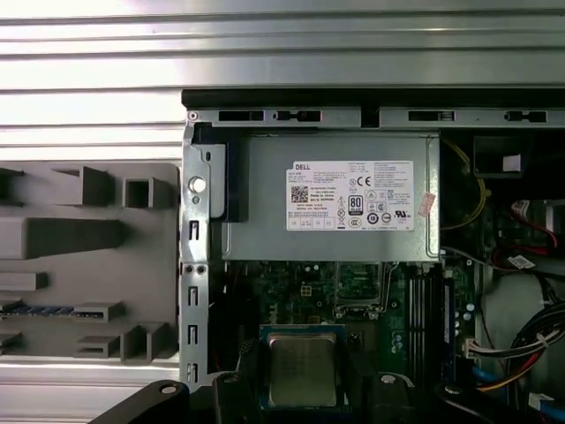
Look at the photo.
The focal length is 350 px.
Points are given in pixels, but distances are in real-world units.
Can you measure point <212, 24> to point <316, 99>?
249 millimeters

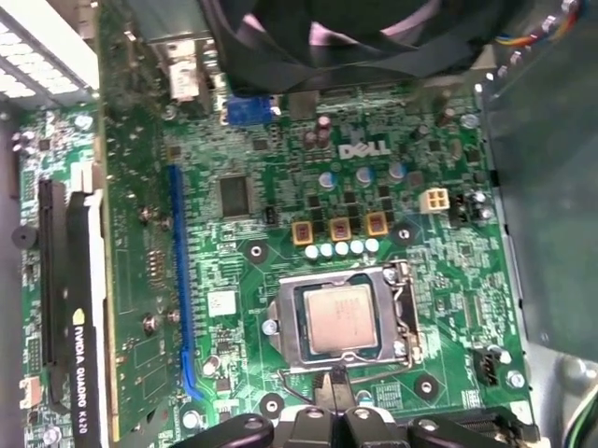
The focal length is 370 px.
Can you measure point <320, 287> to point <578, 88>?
133 millimeters

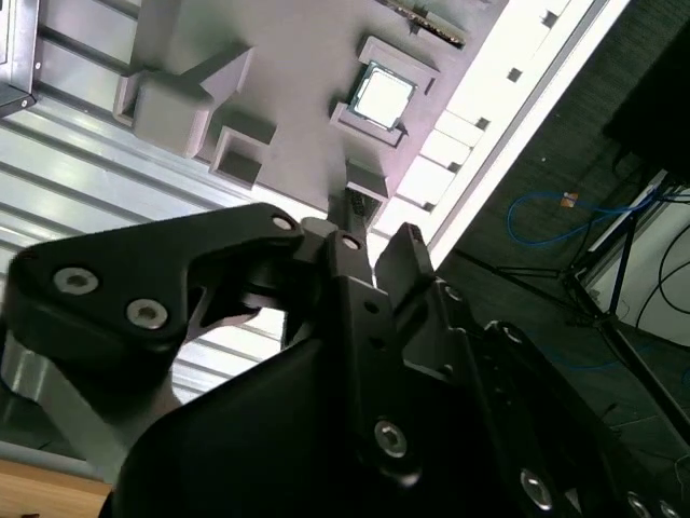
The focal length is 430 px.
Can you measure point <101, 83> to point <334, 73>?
173 millimeters

